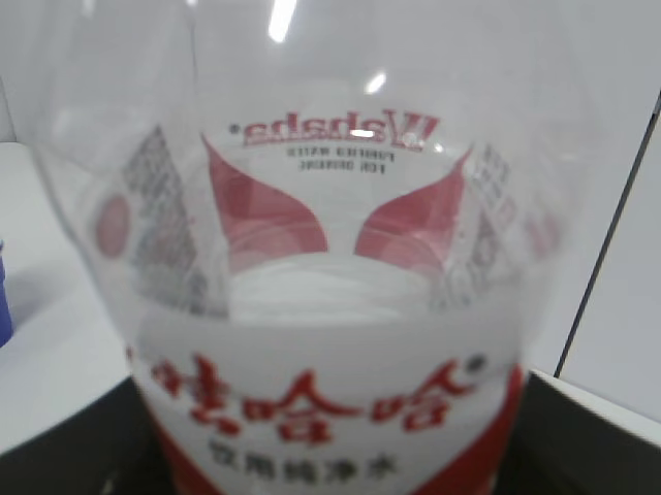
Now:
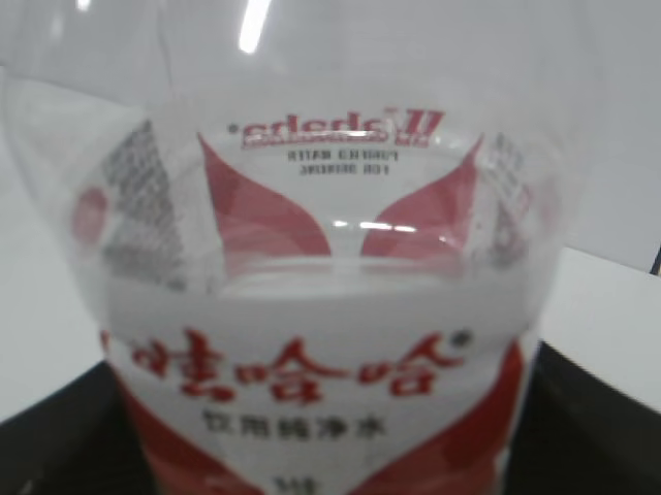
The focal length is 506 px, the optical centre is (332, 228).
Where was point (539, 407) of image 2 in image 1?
on the gripper
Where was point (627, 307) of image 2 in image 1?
hidden
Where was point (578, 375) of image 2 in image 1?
on the gripper
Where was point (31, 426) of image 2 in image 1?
on the gripper
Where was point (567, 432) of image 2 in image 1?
on the gripper
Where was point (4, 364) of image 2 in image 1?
hidden
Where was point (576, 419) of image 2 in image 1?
on the gripper
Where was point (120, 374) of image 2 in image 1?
on the gripper
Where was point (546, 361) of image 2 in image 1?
on the gripper
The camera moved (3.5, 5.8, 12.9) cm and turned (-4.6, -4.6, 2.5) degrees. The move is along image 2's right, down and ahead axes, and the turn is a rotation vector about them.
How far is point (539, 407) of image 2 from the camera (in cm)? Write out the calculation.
Same point in image 1: it moves with the camera, so can't triangulate
Estimated depth ≈ 8.2 cm
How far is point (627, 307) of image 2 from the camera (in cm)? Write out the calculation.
Same point in image 1: hidden, so can't triangulate
Estimated depth ≈ 25.6 cm
